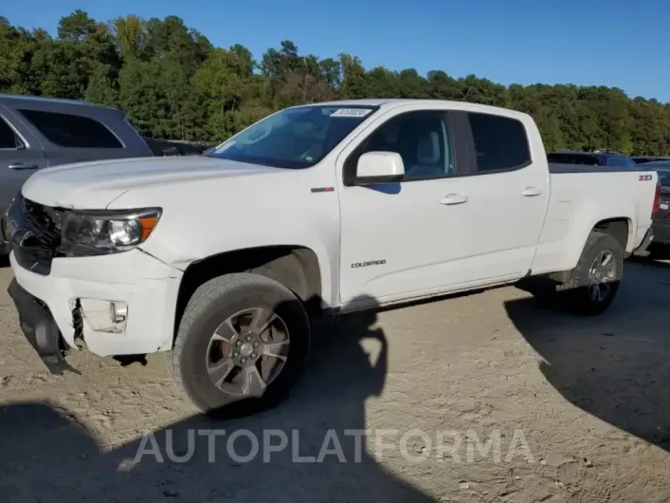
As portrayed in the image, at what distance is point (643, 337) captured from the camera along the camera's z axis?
17.8 feet

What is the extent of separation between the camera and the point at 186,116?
50616 mm

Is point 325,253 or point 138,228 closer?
point 138,228

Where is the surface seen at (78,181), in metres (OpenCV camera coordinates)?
(-1.42, -0.38, 3.41)

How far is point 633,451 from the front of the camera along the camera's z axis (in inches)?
136

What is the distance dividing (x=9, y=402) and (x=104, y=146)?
3.43 meters

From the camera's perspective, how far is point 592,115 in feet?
209

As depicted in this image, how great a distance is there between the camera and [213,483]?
2980 mm

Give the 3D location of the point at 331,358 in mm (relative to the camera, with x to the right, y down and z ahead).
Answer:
(-28, 788, 4570)

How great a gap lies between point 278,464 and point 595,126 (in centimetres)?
6675

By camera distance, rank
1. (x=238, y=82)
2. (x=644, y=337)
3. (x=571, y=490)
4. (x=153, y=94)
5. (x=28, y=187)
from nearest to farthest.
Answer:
(x=571, y=490)
(x=28, y=187)
(x=644, y=337)
(x=153, y=94)
(x=238, y=82)

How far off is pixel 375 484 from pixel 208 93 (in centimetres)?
5999

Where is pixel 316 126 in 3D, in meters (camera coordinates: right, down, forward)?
(-0.13, -0.89, 4.41)

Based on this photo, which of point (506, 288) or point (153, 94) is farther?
point (153, 94)

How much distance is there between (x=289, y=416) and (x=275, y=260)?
3.08ft

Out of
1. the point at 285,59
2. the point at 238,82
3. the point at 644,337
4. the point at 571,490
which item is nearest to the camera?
the point at 571,490

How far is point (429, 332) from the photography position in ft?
17.4

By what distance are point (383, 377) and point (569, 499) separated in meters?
1.58

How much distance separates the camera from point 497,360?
4.74 m

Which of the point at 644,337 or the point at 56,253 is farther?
the point at 644,337

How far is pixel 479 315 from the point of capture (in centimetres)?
589

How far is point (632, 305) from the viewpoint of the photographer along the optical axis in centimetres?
657

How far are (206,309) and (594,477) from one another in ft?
7.20
